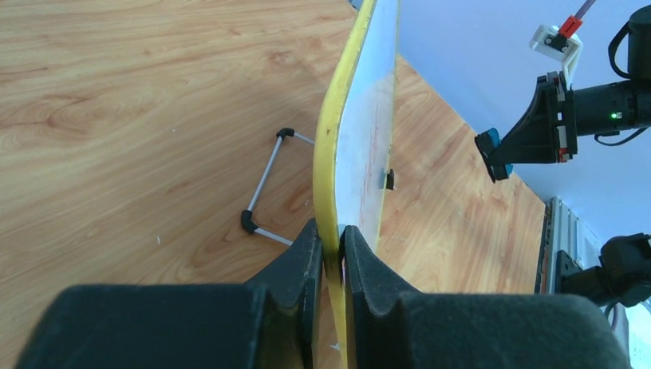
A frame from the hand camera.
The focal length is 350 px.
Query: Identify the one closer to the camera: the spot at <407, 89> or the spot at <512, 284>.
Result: spot at <512, 284>
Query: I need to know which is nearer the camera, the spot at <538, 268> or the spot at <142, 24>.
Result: spot at <142, 24>
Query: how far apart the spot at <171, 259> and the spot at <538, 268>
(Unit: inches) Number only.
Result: 24
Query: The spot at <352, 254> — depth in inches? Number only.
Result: 4
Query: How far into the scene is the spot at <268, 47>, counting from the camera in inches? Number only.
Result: 21
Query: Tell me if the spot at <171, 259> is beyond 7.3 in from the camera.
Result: yep
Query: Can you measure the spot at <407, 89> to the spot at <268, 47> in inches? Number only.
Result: 12
